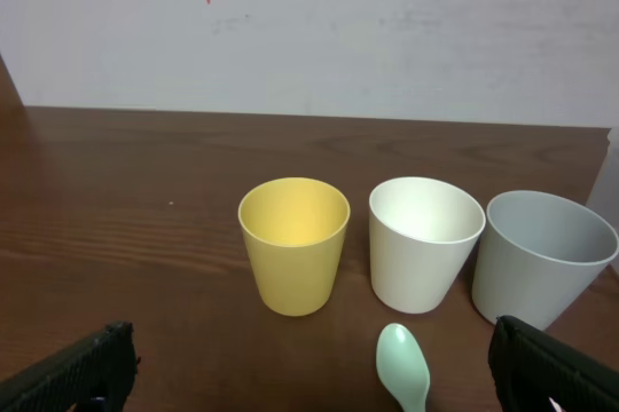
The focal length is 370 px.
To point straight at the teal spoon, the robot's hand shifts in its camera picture down.
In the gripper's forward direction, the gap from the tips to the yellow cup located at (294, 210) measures 0.192 m.
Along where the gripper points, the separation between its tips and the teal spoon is 0.096 m.
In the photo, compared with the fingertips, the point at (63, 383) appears lower.
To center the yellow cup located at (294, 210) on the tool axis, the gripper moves 0.008 m to the left and 0.059 m down.
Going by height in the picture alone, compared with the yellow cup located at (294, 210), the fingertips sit lower.
